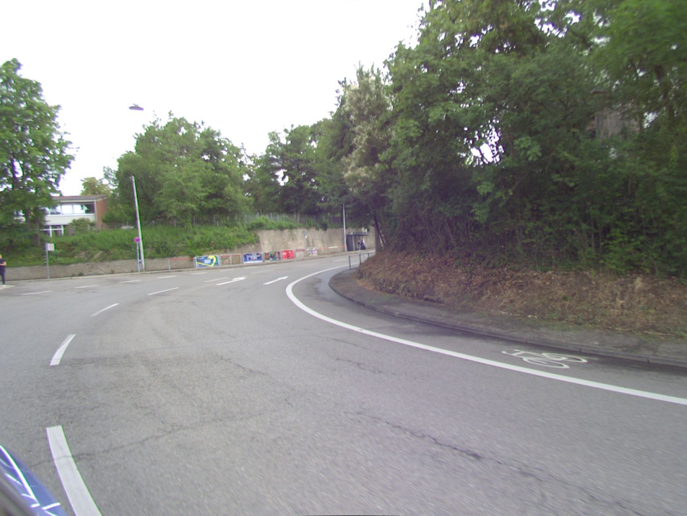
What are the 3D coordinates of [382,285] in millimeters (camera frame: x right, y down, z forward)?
(1453, 978, 15823)

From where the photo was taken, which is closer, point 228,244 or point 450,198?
point 450,198

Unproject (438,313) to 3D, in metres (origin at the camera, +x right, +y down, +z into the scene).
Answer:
(2.39, 1.35, 10.67)

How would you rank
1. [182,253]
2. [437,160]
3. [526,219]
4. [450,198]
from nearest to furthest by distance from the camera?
[526,219], [437,160], [450,198], [182,253]

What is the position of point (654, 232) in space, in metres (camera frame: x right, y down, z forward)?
(7.57, -0.61, 10.22)

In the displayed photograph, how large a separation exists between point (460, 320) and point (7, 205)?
4381 centimetres

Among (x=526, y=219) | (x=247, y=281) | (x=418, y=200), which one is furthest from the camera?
(x=247, y=281)

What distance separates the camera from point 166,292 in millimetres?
17277

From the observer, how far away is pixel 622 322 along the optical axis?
829 cm

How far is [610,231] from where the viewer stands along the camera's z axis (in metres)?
11.0

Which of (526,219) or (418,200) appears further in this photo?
(418,200)

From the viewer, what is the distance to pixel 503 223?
39.0 ft

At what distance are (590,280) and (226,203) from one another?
40437 mm

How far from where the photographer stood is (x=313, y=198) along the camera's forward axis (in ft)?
182

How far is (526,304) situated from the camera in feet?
33.0

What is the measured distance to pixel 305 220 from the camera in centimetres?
5535

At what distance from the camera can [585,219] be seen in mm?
10060

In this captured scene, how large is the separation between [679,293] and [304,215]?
191 feet

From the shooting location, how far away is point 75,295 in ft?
53.6

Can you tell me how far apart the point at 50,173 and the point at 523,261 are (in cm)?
4749

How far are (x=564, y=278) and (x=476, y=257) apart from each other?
3.22 m

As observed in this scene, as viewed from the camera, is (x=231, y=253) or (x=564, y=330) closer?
(x=564, y=330)

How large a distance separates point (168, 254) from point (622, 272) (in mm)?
38336
